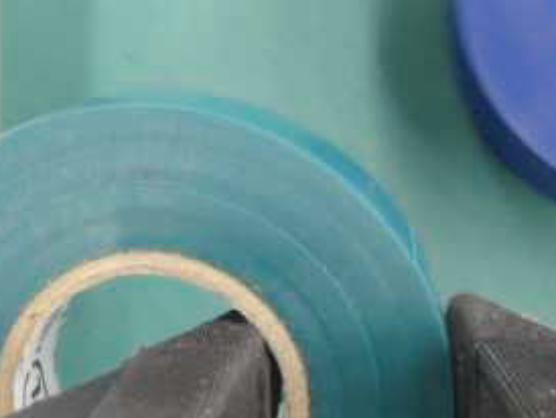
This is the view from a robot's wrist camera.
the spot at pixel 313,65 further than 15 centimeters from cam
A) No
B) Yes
B
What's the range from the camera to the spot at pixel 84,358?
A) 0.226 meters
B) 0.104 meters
A
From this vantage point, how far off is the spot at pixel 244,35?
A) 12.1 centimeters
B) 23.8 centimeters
B
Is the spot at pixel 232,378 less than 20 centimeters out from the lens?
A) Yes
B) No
A
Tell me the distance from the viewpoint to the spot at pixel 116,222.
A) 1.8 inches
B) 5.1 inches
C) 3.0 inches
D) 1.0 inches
B
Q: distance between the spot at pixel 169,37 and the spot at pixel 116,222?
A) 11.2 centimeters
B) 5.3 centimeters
A
